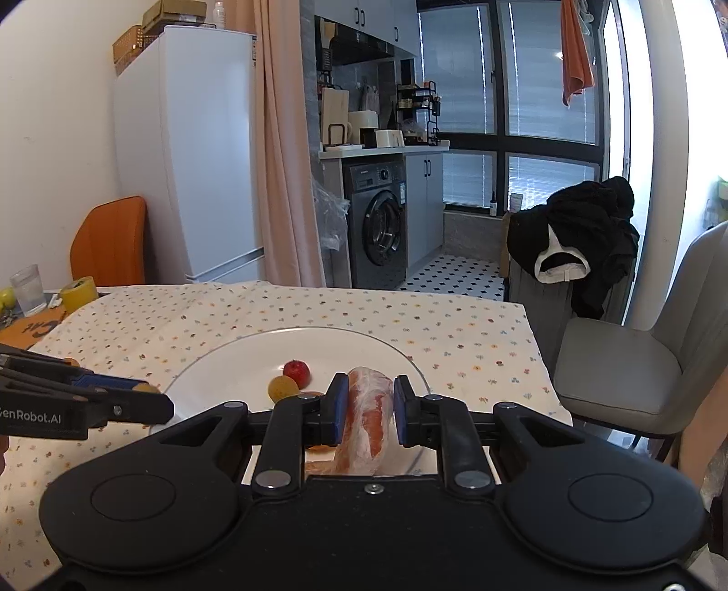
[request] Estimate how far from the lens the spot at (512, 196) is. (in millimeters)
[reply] around 2384 mm
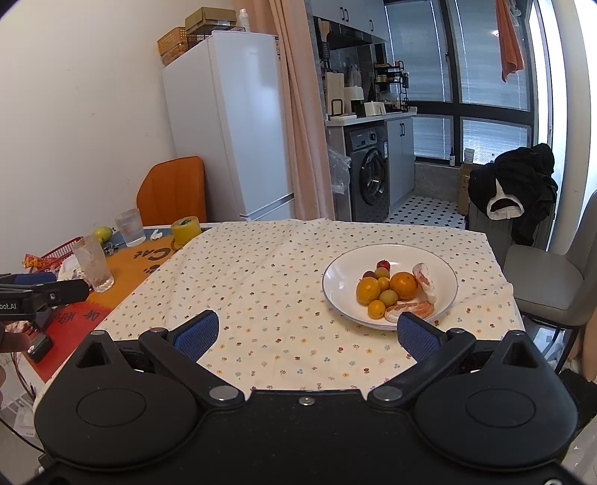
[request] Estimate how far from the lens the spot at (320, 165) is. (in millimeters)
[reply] around 1451 mm
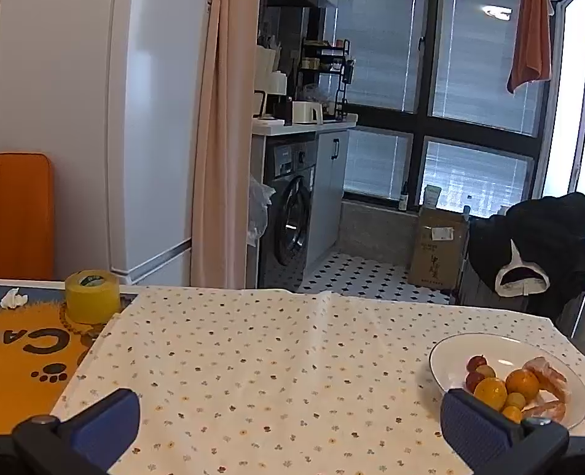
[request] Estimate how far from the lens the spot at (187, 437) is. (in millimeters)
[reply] around 389 mm
